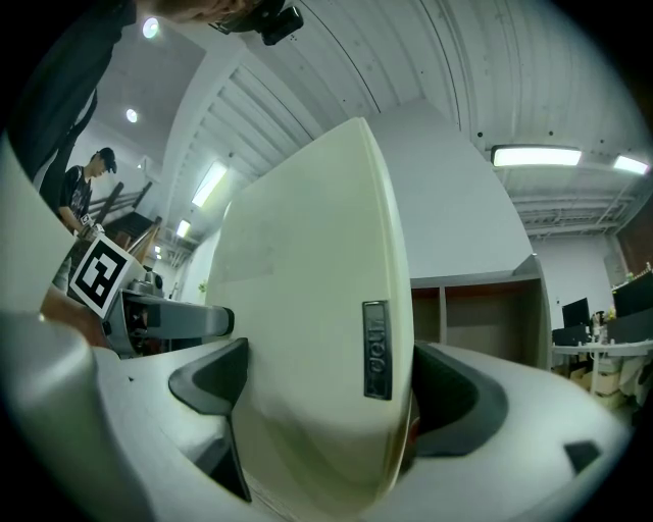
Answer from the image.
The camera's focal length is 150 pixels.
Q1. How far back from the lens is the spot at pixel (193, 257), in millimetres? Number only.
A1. 3269

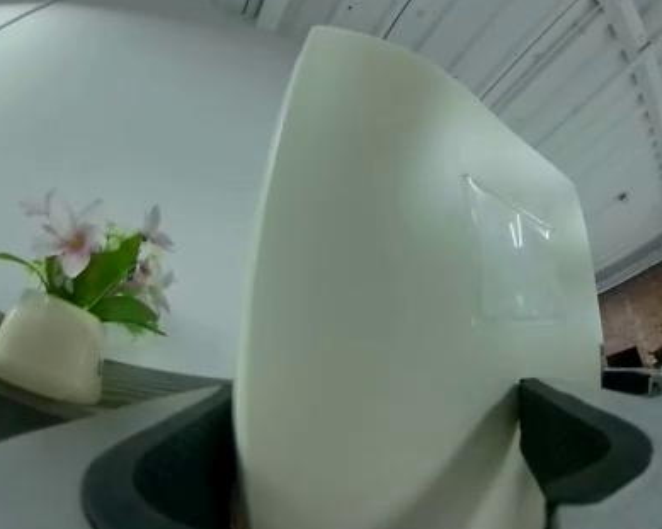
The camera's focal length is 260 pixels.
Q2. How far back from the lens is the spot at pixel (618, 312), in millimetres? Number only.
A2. 2943

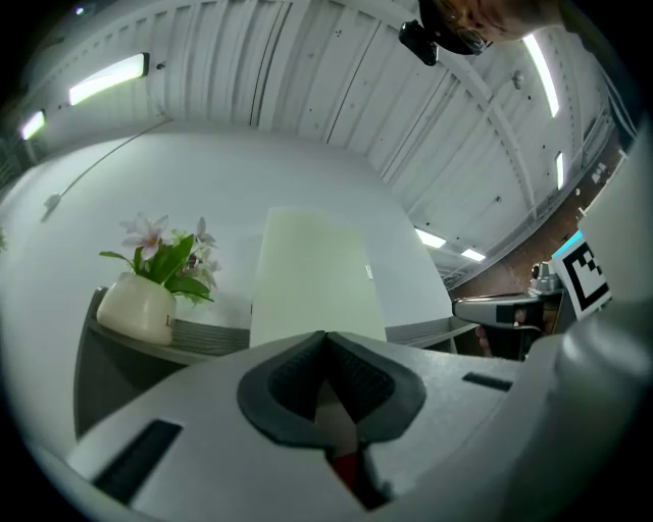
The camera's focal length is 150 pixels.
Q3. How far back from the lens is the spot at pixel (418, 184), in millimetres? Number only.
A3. 1768

